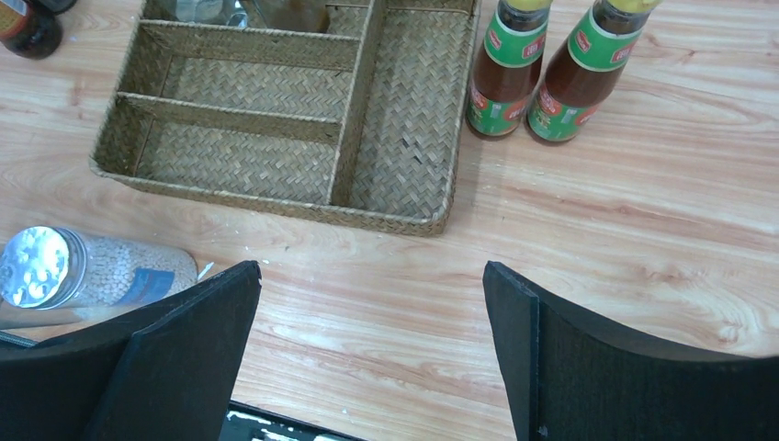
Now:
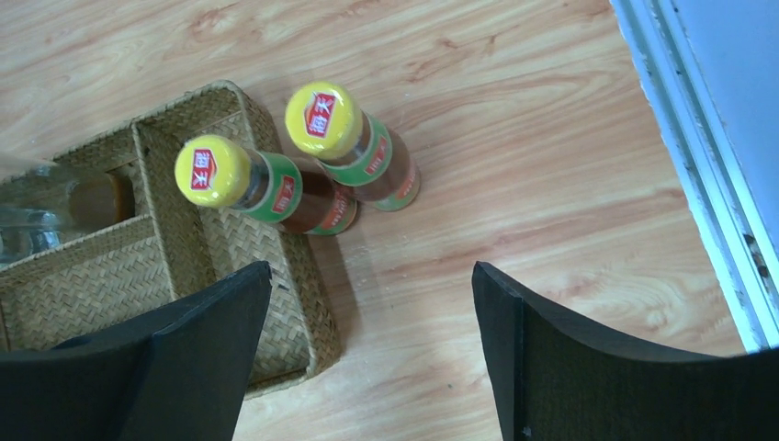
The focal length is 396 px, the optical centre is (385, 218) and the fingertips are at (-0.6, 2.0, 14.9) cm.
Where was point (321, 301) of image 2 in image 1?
[448, 187]
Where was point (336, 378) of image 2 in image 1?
[425, 253]
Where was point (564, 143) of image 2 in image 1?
[714, 159]
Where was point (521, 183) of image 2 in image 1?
[661, 173]
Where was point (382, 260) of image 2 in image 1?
[513, 178]
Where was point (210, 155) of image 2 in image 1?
out of view
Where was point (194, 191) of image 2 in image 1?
out of view
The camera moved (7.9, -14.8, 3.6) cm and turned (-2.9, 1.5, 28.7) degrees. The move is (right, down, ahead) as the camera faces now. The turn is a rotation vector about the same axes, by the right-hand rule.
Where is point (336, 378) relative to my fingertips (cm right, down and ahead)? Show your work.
Match in image 1: (425, 253)
Lens distortion: small
With the camera's turn undone = (425, 253) rotated by (2.9, -1.5, -28.7) degrees = (422, 213)
Shift in y = 213 - 378 = -165 px
Pixels from centre = 213 - 218 = -5 px
Depth = (focal length × move down - pixels from centre × move ahead) / shift = (396 × (-14.8) - (-5) × 3.6) / (-165) = (-5860.8 - (-18)) / (-165) = -5842.8 / (-165) = 35.4 cm
Right of the camera = (x - centre x) × depth / focal length = (336 - 385) × 35.4 / 396 = -4.4 cm
Down from the camera = (y - centre y) × depth / focal length = (378 - 218) × 35.4 / 396 = 14.3 cm
Offset = (right, down, depth) - fingertips = (-4.4, 14.3, 35.4) - (-0.6, 2.0, 14.9) = (-3.8, 12.3, 20.5) cm
If I closed now, would that point be between the fingertips? no
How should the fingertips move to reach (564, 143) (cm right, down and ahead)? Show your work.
Match in image 1: (714, 159)
Lens distortion: small
With the camera's turn undone = (714, 159) rotated by (2.9, -1.5, -28.7) degrees = (630, -8)
Shift in y = -8 - 143 = -151 px
Pixels from centre = -8 - 218 = -226 px
Depth = (focal length × move down - pixels from centre × move ahead) / shift = (396 × (-14.8) - (-226) × 3.6) / (-151) = (-5860.8 - (-813.6)) / (-151) = -5047.2 / (-151) = 33.4 cm
Right of the camera = (x - centre x) × depth / focal length = (564 - 385) × 33.4 / 396 = 15.1 cm
Down from the camera = (y - centre y) × depth / focal length = (143 - 218) × 33.4 / 396 = -6.3 cm
Offset = (right, down, depth) - fingertips = (15.1, -6.3, 33.4) - (-0.6, 2.0, 14.9) = (15.7, -8.3, 18.5) cm
If I closed now, would that point be between the fingertips? no
